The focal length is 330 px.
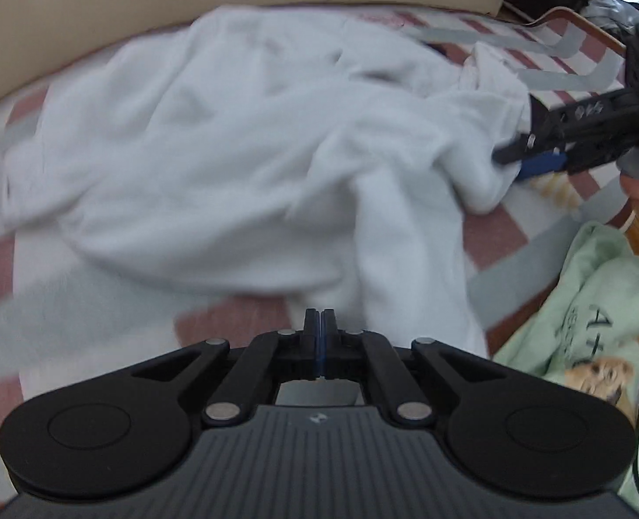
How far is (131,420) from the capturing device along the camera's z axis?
2.08 inches

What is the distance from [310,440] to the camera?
0.177 feet

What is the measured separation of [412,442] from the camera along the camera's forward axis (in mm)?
53

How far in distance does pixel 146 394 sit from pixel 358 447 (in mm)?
48

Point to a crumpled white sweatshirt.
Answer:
(234, 145)

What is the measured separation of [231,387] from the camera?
7.0 cm

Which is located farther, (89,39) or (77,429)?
(89,39)

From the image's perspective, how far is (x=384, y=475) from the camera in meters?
0.04

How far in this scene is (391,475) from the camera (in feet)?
0.15

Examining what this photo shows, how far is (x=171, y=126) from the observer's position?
0.23 m

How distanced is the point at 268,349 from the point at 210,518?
0.06 m

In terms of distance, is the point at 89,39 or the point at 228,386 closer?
the point at 228,386

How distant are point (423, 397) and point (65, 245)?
0.26m

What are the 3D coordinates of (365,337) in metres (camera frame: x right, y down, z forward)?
(0.015, 0.026, 0.105)

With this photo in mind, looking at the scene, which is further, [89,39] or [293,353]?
[89,39]

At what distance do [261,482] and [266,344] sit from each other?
55 millimetres

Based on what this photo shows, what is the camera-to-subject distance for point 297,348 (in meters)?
0.11

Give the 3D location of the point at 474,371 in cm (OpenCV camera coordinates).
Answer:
(4.3, 3.2, 8.0)

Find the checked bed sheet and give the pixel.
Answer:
(496,241)
